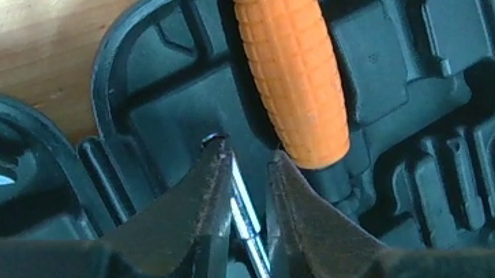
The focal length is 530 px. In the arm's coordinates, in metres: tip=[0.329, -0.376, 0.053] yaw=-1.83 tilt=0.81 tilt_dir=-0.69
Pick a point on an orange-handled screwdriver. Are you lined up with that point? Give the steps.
Orange-handled screwdriver: pixel (292, 78)
Where the gripper would land if it went straight down: (224, 142)
Gap right in the picture ≈ 0.016 m
Gap up in the picture ≈ 0.021 m
Picture right, in the arm's axes = (cos(yaw), sin(yaw)) = (cos(-1.83), sin(-1.83)) = (-0.256, -0.967)
Picture up, in the arm's axes = (-sin(yaw), cos(yaw)) = (0.967, -0.256)
Move = gap right × picture right + gap up × picture up = 0.016 × (-0.256, -0.967) + 0.021 × (0.967, -0.256) = (0.016, -0.021) m
Target = tip + move = (0.329, -0.376) + (0.016, -0.021) = (0.345, -0.397) m
Distance to move = √(0.016² + (-0.021)²) = 0.026 m
Lined up (within 0.02 m)? 0.026 ≥ 0.02, so no
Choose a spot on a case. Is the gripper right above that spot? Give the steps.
Case: pixel (460, 32)
Where the gripper would land if it went straight down: (224, 142)
Gap right in the picture ≈ 0.085 m
Gap up in the picture ≈ 0.035 m
Picture right, in the arm's axes = (cos(yaw), sin(yaw)) = (cos(-1.83), sin(-1.83)) = (-0.256, -0.967)
Picture up, in the arm's axes = (-sin(yaw), cos(yaw)) = (0.967, -0.256)
Move = gap right × picture right + gap up × picture up = 0.085 × (-0.256, -0.967) + 0.035 × (0.967, -0.256) = (0.012, -0.091) m
Target = tip + move = (0.329, -0.376) + (0.012, -0.091) = (0.341, -0.467) m
Distance to move = √(0.012² + (-0.091)²) = 0.092 m
Lined up (within 0.02 m)? 0.092 ≥ 0.02, so no
